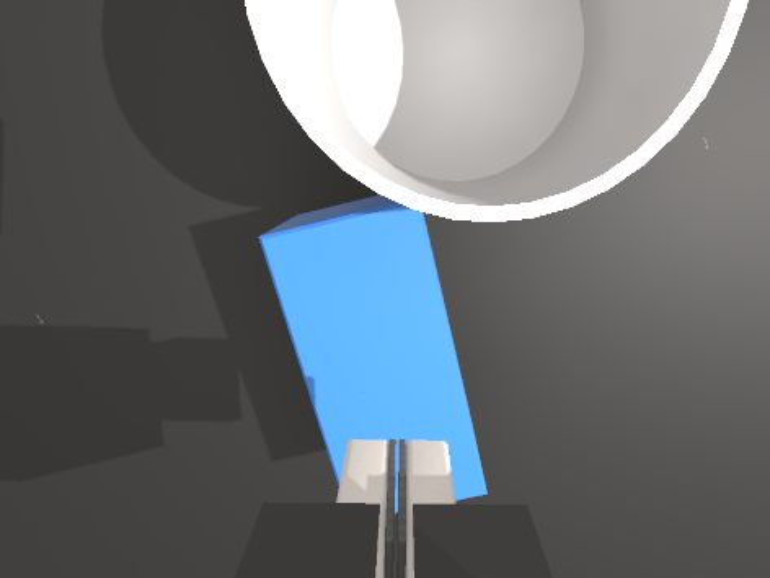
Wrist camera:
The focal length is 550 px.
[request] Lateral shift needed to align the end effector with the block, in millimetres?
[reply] 7 left
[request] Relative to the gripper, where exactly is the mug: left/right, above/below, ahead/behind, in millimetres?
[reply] 32 right, 82 up, 97 forward
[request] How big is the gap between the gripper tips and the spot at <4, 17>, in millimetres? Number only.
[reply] 195
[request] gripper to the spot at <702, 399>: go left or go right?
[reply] right
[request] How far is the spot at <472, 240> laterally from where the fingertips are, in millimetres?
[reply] 27 right
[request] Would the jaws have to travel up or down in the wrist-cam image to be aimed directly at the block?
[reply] up
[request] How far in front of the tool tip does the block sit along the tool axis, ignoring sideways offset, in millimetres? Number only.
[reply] 47
